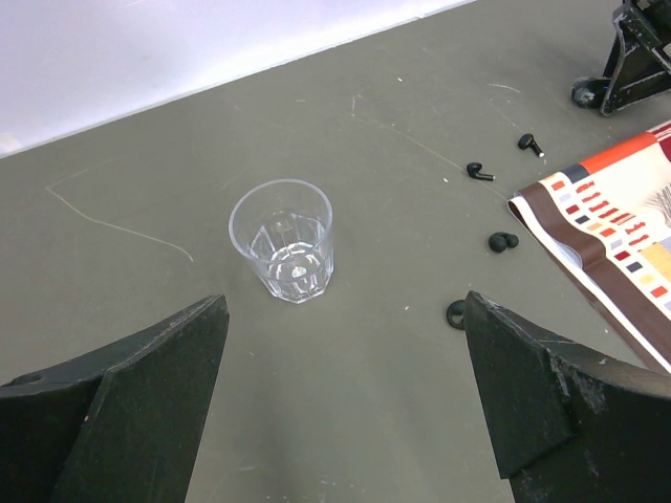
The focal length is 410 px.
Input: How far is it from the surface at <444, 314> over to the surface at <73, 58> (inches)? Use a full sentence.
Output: The vector from the surface at <444, 314> to the surface at <73, 58> has a length of 21.4 inches.
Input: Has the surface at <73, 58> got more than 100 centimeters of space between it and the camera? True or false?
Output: false
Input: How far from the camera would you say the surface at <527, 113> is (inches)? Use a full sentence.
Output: Seen from the camera, the surface at <527, 113> lies at a depth of 19.4 inches.
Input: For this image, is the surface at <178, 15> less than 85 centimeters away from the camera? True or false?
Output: true
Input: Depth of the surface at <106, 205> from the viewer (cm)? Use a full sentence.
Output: The distance from the camera to the surface at <106, 205> is 47.4 centimeters.
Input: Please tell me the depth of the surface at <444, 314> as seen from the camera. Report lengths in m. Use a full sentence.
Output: Measured from the camera, the surface at <444, 314> is 0.365 meters away.
